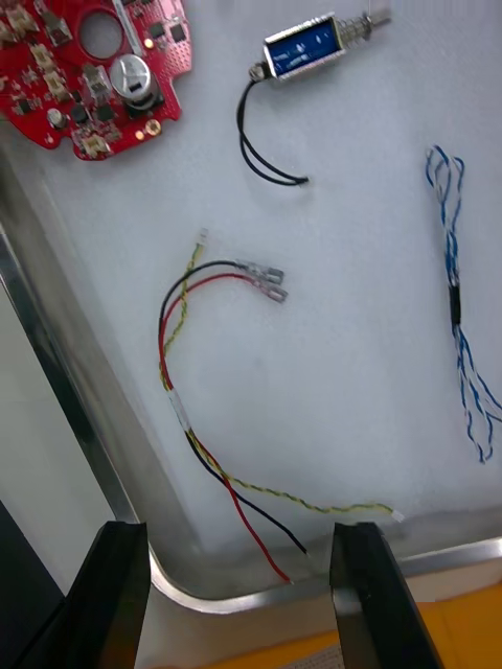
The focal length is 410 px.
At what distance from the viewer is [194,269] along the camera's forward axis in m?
0.198

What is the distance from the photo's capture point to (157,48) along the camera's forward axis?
0.173 metres

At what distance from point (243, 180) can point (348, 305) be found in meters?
0.076

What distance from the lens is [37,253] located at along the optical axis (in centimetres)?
19.5

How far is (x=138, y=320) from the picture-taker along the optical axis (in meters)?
0.208

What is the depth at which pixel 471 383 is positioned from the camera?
19.9 centimetres

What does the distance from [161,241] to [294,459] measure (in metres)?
0.130

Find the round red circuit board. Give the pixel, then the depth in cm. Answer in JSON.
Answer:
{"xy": [85, 73], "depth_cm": 17.4}

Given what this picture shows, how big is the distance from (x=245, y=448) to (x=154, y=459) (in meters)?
0.051

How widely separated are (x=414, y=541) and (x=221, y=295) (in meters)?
0.159

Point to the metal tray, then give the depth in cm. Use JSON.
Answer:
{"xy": [78, 418], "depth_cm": 19.8}

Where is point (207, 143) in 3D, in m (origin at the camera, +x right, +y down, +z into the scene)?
(-0.015, -0.085, 0.184)

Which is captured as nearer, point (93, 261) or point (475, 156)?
point (475, 156)

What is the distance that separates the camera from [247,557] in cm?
23.1

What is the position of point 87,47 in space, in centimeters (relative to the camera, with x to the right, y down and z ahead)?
(-6.6, -12.3, 17.4)

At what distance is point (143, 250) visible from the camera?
0.199 m

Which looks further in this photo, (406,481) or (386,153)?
(406,481)

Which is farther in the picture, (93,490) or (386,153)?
(93,490)

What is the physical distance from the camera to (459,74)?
6.64 inches
